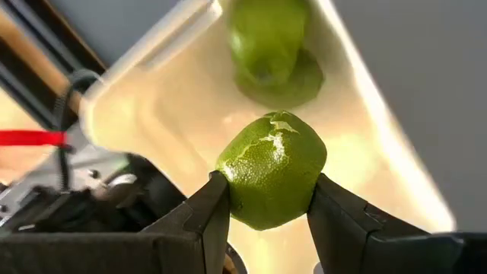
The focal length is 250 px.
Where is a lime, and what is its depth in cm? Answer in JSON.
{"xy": [272, 158], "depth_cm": 8.7}
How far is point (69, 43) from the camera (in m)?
0.21
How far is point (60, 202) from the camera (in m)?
0.13
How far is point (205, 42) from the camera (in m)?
0.20
